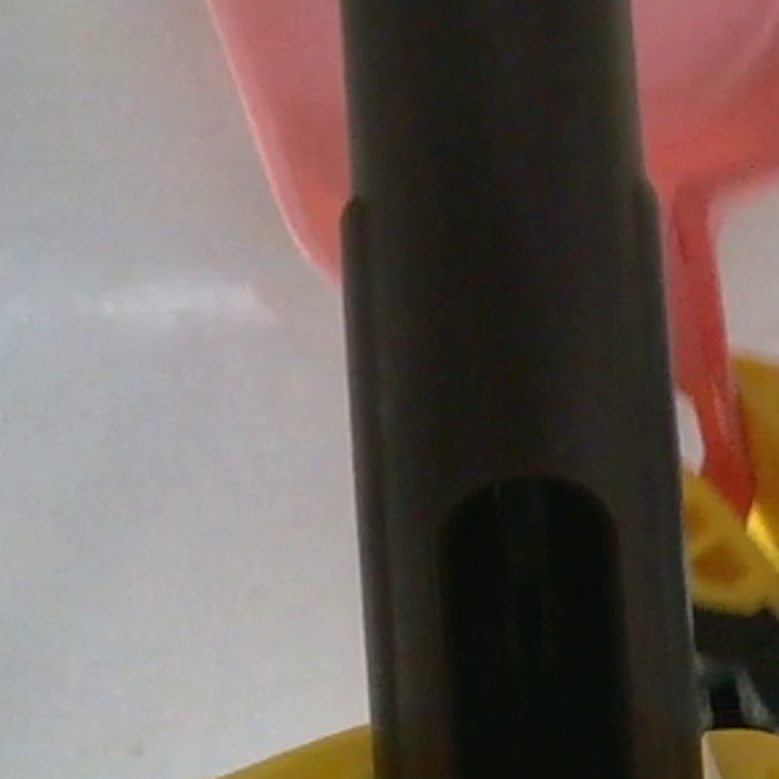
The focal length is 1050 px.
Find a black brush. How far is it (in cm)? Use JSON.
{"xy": [492, 153], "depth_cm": 7.2}
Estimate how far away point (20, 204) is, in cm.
17.2
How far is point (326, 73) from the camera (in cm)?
18.8
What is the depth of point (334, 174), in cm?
20.1
